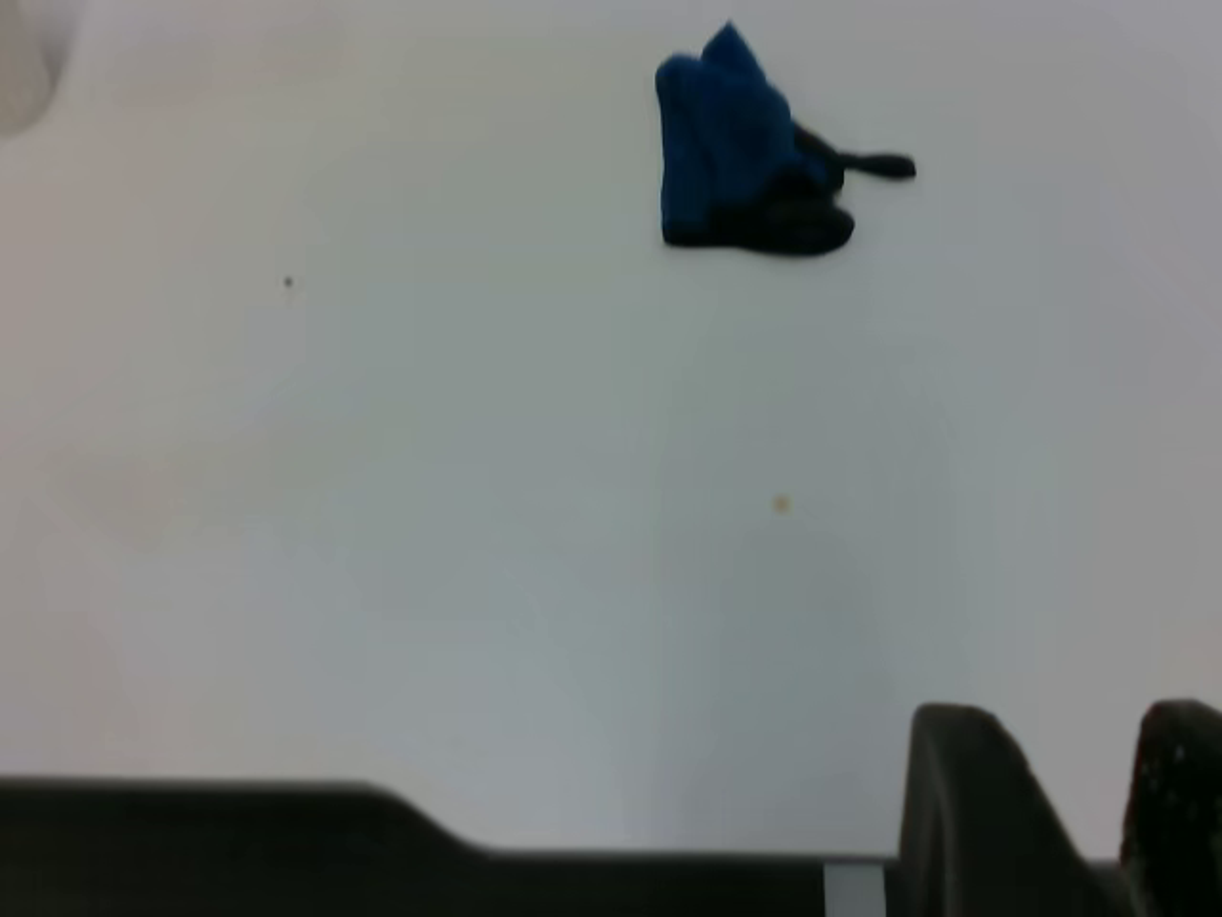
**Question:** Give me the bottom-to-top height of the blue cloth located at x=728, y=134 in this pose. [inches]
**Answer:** Roughly 1.1 inches.

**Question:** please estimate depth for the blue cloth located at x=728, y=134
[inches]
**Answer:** Roughly 23.7 inches.

